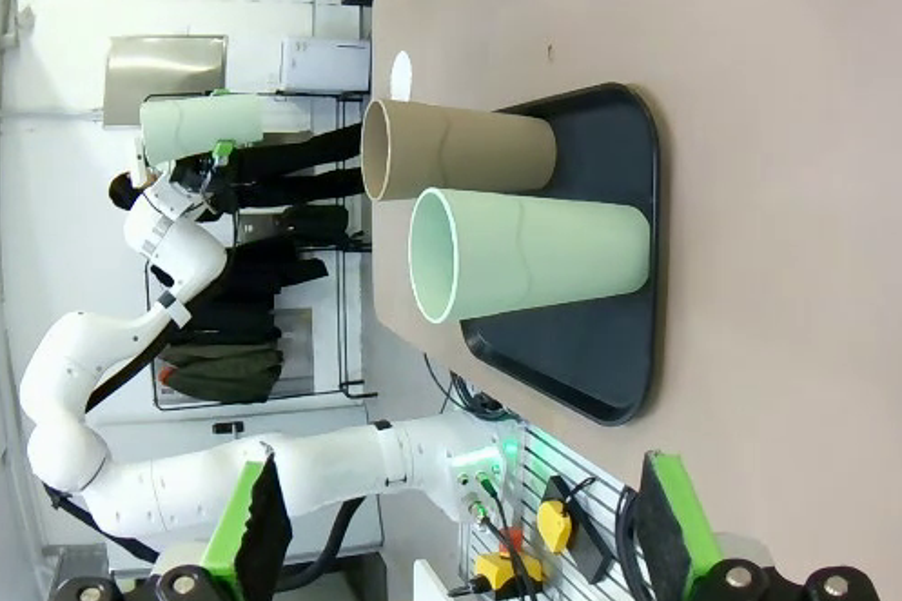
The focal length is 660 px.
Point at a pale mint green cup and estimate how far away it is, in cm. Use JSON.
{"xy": [487, 251], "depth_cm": 39.2}
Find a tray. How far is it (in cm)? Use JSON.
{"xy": [583, 354], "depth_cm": 54.9}
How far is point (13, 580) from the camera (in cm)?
313.5
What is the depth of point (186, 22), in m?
3.794
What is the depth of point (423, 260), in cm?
46.2
